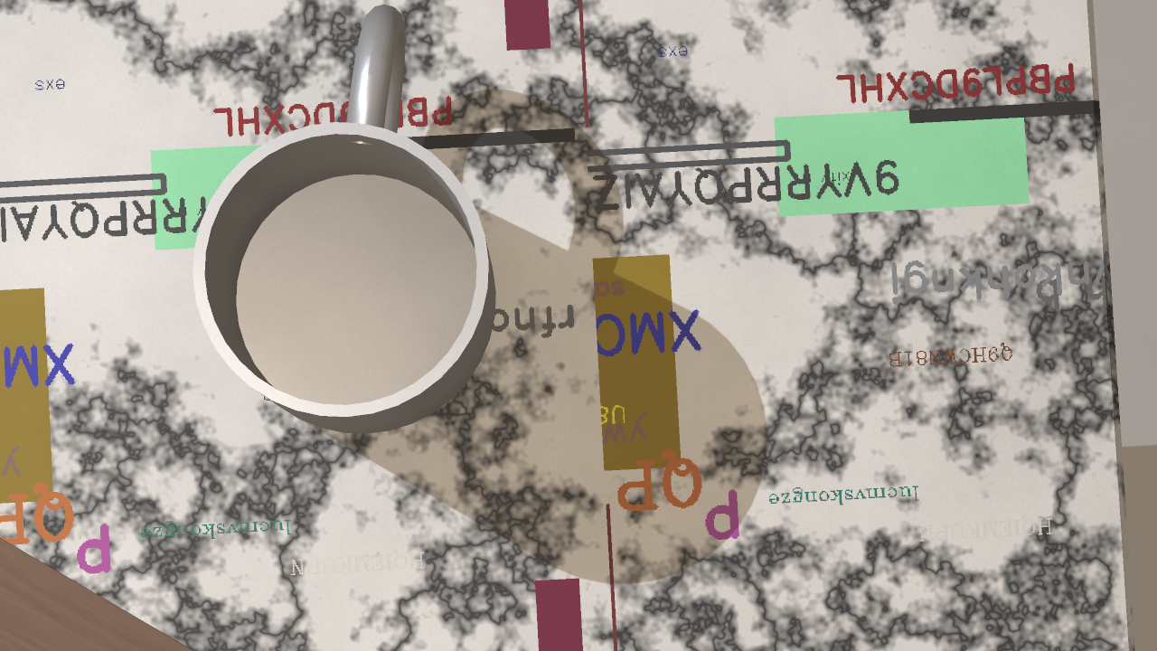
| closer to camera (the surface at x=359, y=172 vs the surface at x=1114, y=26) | the surface at x=359, y=172 |
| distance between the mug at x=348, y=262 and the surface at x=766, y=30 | 5 inches |
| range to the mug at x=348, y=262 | 40 inches |
